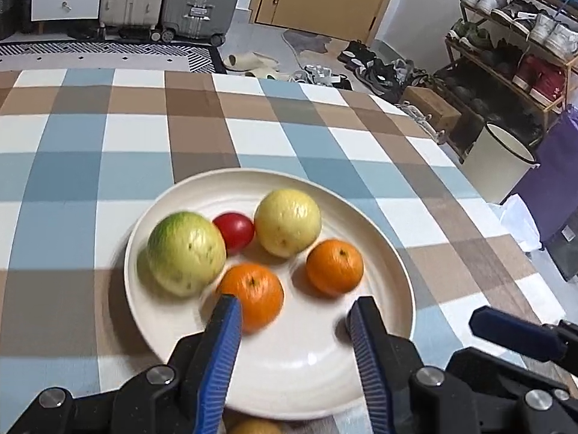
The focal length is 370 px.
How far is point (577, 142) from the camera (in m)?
1.039
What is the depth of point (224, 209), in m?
0.284
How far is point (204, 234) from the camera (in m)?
0.209
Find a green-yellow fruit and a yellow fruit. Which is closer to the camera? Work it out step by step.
Green-yellow fruit: at (186, 260), depth: about 19.9 cm
Yellow fruit: at (287, 221), depth: about 24.5 cm
Depths: 19.9 < 24.5
Closer to the camera: green-yellow fruit
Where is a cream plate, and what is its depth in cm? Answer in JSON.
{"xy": [308, 386], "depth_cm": 20.7}
